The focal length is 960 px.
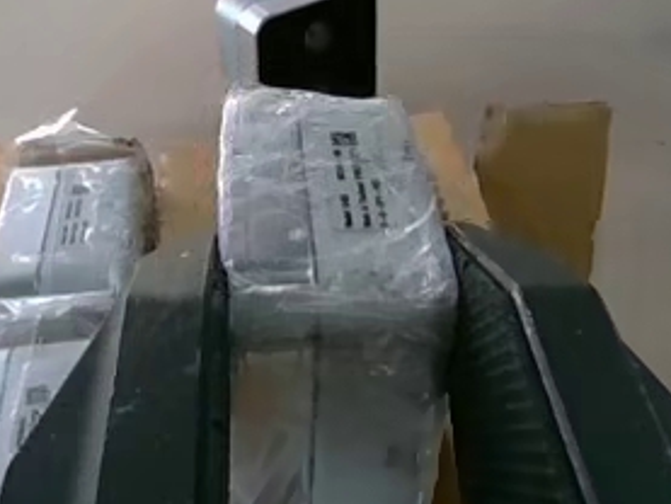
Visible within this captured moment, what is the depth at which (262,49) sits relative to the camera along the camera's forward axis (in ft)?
0.80

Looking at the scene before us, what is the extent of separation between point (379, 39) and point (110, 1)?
10.3cm

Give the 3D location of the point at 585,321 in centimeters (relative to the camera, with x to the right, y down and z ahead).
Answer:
(1.9, 0.5, 7.8)

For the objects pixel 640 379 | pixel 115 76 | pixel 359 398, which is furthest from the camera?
pixel 115 76

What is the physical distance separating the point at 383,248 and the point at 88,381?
0.03 m

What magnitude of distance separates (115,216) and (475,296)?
88mm

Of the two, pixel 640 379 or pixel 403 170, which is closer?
pixel 640 379

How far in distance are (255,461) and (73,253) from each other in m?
0.07

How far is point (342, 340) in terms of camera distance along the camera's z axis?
3.52 inches

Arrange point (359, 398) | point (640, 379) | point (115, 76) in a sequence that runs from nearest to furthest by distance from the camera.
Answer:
point (640, 379) < point (359, 398) < point (115, 76)

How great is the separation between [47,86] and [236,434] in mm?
218

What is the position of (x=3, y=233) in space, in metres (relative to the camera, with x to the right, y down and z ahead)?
(-0.056, -0.003, 0.155)

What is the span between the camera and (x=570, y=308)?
0.260 feet

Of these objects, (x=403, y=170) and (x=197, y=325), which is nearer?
(x=197, y=325)

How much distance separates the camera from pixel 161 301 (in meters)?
0.08

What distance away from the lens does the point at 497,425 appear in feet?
0.26

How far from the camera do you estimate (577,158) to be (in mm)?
186

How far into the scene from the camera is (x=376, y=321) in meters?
0.09

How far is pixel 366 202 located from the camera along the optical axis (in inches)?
3.89

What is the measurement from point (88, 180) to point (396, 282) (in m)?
0.09

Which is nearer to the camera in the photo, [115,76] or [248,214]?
[248,214]

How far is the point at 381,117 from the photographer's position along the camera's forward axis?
0.372ft

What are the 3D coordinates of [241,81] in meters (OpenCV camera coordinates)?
(-0.026, -0.046, 0.254)
